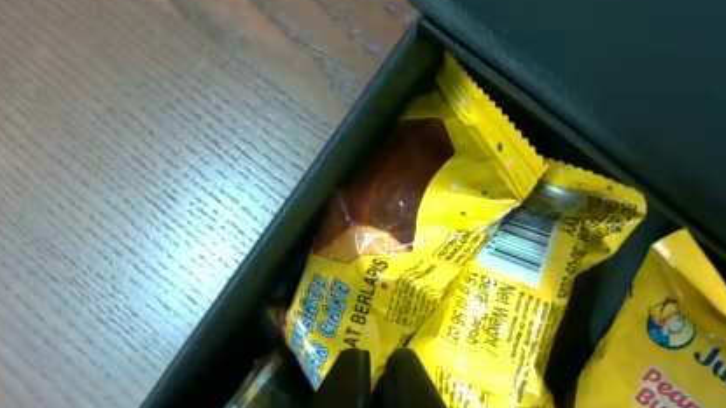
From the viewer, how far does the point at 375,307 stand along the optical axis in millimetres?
132

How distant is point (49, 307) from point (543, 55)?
0.221m

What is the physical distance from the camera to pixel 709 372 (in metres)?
0.149

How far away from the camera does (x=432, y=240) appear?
5.11 inches

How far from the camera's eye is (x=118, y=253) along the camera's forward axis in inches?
8.78

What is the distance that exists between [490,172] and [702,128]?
4.3 centimetres

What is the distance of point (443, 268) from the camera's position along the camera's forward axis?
0.135 meters

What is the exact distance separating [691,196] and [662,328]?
0.070 metres

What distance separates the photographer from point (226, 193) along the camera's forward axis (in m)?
0.208

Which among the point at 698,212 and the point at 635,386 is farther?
the point at 635,386

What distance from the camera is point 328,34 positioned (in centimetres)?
18.9

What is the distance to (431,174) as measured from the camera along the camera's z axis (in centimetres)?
12.9

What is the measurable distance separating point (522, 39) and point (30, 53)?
0.197m

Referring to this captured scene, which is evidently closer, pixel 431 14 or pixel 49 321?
pixel 431 14

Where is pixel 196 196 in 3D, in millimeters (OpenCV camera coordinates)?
(-61, -3, 211)

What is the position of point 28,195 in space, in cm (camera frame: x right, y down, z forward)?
(-13.3, -0.4, 22.8)

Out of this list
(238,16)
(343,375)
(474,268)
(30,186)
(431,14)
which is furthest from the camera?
(30,186)

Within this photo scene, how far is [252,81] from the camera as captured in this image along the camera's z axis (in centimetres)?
19.8

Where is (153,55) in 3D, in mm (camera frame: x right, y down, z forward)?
(-76, -54, 205)

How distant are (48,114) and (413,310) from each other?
0.169 metres

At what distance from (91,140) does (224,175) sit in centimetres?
5.6

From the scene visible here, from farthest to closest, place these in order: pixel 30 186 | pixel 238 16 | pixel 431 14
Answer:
pixel 30 186 → pixel 238 16 → pixel 431 14

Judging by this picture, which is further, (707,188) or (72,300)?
(72,300)
